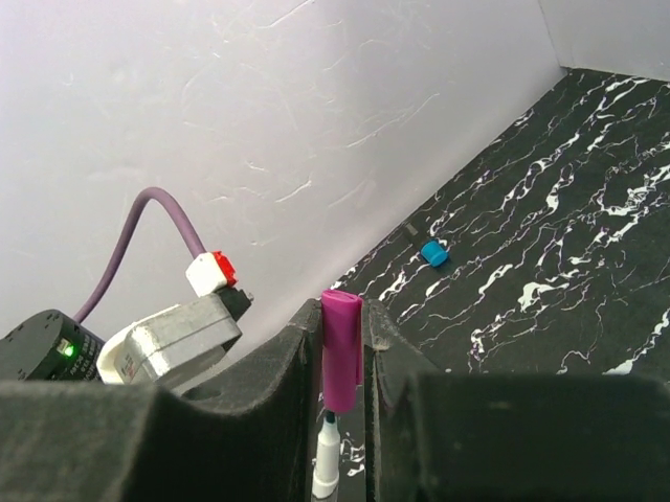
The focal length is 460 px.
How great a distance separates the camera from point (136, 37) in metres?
0.517

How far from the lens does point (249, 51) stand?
562 mm

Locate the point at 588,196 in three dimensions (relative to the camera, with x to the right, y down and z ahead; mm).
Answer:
(309, -67, 532)

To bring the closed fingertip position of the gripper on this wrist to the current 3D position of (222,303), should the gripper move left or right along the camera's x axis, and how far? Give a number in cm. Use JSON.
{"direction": "left", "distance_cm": 5.1}

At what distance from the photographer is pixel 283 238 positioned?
0.685 metres

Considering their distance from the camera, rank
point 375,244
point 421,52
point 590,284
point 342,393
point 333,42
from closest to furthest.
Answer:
point 342,393, point 590,284, point 333,42, point 421,52, point 375,244

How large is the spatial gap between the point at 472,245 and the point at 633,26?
35.7 cm

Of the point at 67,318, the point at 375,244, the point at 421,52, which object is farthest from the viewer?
the point at 375,244

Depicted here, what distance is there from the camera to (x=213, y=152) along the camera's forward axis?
0.598m

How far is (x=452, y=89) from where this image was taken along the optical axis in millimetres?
679

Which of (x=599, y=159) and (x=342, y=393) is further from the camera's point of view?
(x=599, y=159)

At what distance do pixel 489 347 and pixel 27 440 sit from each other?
499 millimetres

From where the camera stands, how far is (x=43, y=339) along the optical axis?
23.4cm

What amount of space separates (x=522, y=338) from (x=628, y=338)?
0.099 m

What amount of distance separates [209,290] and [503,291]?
1.297 ft

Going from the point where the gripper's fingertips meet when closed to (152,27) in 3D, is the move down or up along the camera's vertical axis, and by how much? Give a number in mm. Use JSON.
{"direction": "up", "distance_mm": 268}

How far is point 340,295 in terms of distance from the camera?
0.146 m

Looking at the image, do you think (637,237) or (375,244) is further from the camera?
(375,244)

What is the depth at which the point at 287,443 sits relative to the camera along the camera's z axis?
0.073 m

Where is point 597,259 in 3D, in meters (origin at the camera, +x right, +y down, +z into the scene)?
(0.285, 0.010, 0.473)

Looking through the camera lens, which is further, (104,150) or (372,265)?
(372,265)

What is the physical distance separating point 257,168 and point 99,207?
0.199m

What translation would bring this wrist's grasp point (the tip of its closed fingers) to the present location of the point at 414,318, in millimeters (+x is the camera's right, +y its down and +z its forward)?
(99, 67, 422)

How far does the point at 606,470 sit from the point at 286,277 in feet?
2.268

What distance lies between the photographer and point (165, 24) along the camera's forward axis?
1.708ft

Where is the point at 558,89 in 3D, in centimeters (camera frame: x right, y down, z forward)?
(35.1, -25.4, 69.0)

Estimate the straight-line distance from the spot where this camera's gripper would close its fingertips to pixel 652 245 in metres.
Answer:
0.443
